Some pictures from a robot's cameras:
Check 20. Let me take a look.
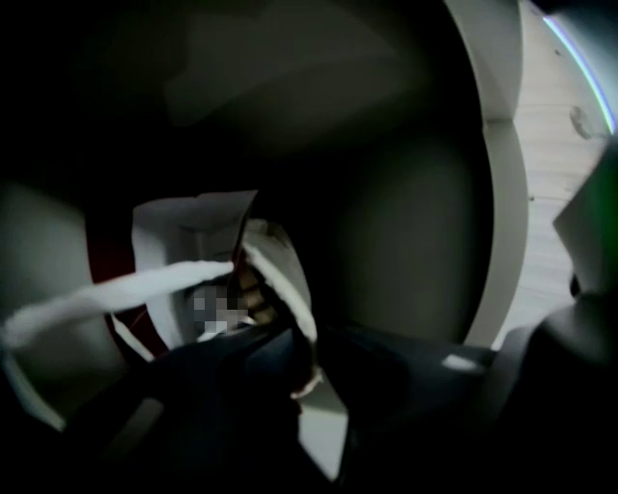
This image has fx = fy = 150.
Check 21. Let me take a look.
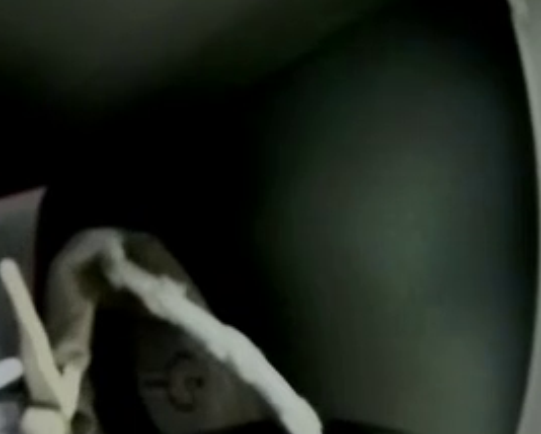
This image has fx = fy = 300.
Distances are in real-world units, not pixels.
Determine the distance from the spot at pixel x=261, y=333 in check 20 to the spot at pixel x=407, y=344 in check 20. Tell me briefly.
It's about 7.4 centimeters.

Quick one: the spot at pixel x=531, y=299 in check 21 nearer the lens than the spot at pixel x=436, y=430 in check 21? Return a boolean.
true

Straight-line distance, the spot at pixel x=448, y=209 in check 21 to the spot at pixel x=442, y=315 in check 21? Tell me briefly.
It's about 3.6 centimeters.

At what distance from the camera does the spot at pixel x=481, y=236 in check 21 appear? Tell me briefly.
Close to 7.7 centimeters.

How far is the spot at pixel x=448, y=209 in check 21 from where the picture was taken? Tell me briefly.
8.4 centimeters or so.

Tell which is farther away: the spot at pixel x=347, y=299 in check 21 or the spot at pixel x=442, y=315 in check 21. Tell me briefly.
Probably the spot at pixel x=347, y=299 in check 21.

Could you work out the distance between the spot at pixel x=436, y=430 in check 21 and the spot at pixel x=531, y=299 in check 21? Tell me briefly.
Around 7.0 centimeters.

